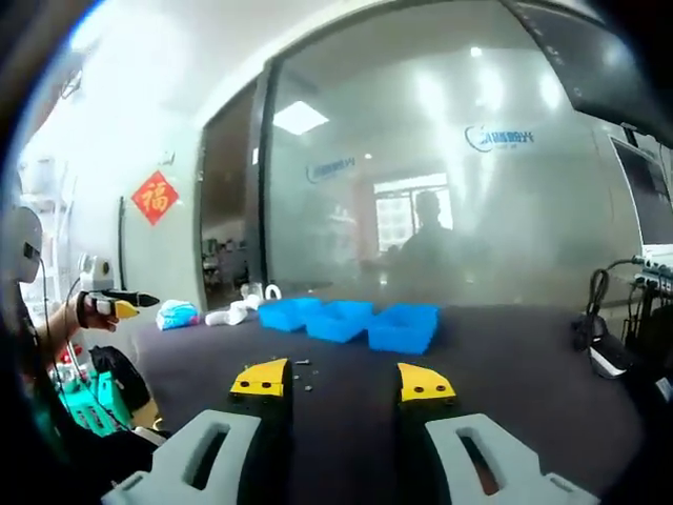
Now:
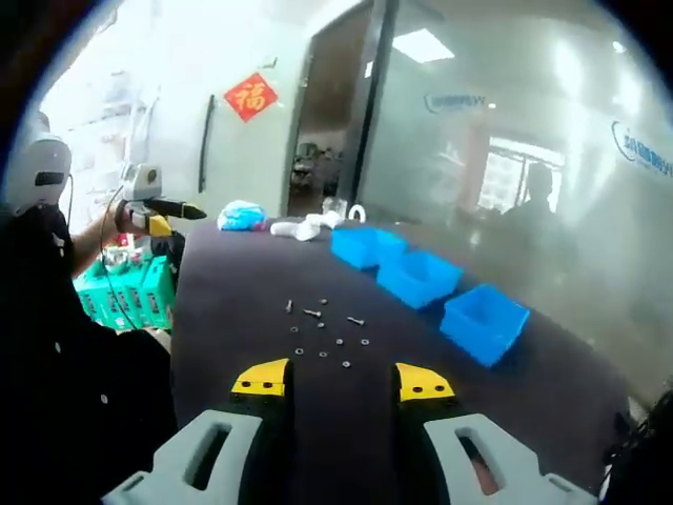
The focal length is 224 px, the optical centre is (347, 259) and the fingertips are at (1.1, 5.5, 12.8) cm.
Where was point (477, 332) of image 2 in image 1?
[398, 334]
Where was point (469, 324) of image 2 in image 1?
[389, 331]
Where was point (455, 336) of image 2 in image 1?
[383, 345]
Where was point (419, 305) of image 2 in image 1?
[346, 339]
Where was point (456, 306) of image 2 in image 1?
[376, 325]
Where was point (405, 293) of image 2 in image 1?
[332, 334]
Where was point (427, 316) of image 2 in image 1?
[355, 342]
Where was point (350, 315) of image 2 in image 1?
[296, 360]
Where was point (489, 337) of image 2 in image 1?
[412, 334]
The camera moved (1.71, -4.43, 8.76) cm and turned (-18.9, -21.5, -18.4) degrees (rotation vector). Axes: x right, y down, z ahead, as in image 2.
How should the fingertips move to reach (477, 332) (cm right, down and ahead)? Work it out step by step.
Match in image 1: (398, 334)
Lens distortion: too large to triangulate
Depth by eye ~ 26.0 cm
Right of the camera ~ 18.0 cm
Down from the camera ~ 10.2 cm
From the fingertips = (right, down, depth) - fingertips = (18.0, 10.2, 26.0) - (1.1, 5.5, 12.8) = (16.9, 4.7, 13.2) cm
Is that point where the fingertips would close? no
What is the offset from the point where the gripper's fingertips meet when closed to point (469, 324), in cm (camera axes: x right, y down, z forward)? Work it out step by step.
Match in image 1: (389, 331)
Lens distortion: too large to triangulate
Depth by eye ~ 27.1 cm
Right of the camera ~ 17.1 cm
Down from the camera ~ 9.1 cm
From the fingertips = (right, down, depth) - fingertips = (17.1, 9.1, 27.1) - (1.1, 5.5, 12.8) = (16.0, 3.6, 14.3) cm
Is that point where the fingertips would close? no
